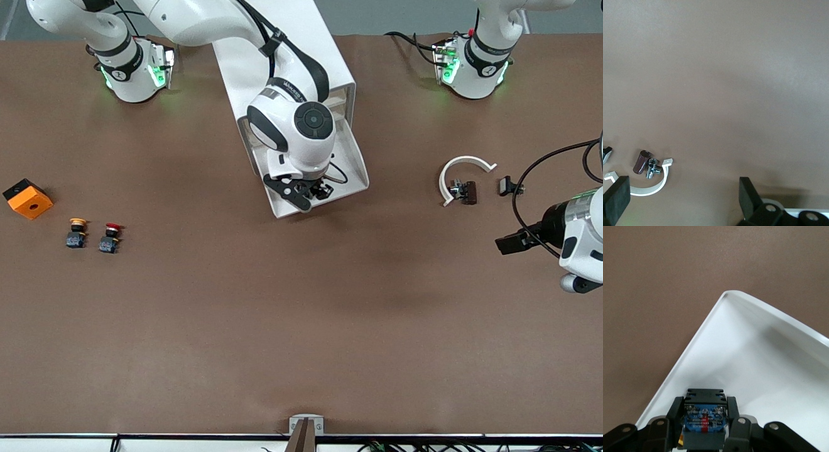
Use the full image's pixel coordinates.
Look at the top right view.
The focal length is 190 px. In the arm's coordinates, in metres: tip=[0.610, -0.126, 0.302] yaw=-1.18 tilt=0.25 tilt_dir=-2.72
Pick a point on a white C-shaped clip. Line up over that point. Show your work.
White C-shaped clip: pixel (649, 189)
Where the gripper would land: (690, 100)
Offset right in the picture ≈ -0.129 m
Offset up in the picture ≈ -0.266 m
Picture right, in the arm's axes = (cos(yaw), sin(yaw)) = (cos(-1.18), sin(-1.18)) = (0.381, -0.925)
Picture up, in the arm's axes = (-sin(yaw), cos(yaw)) = (0.925, 0.381)
Move = offset right × picture right + offset up × picture up = -0.129 × (0.381, -0.925) + (-0.266) × (0.925, 0.381) = (-0.295, 0.018) m
New position = tip + move = (0.610, -0.126) + (-0.295, 0.018) = (0.315, -0.108) m
Distance to move = √((-0.295)² + 0.018²) = 0.296 m
Lined up before moving (within 0.02 m)? 0.296 ≥ 0.02, so no
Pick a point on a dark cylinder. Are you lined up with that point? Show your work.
Dark cylinder: pixel (641, 161)
Where the gripper would land: (690, 100)
Offset right in the picture ≈ -0.134 m
Offset up in the picture ≈ -0.157 m
Picture right, in the arm's axes = (cos(yaw), sin(yaw)) = (cos(-1.18), sin(-1.18)) = (0.381, -0.925)
Picture up, in the arm's axes = (-sin(yaw), cos(yaw)) = (0.925, 0.381)
Move = offset right × picture right + offset up × picture up = -0.134 × (0.381, -0.925) + (-0.157) × (0.925, 0.381) = (-0.196, 0.064) m
New position = tip + move = (0.610, -0.126) + (-0.196, 0.064) = (0.414, -0.062) m
Distance to move = √((-0.196)² + 0.064²) = 0.206 m
Lined up (within 0.02 m)? 0.206 ≥ 0.02, so no
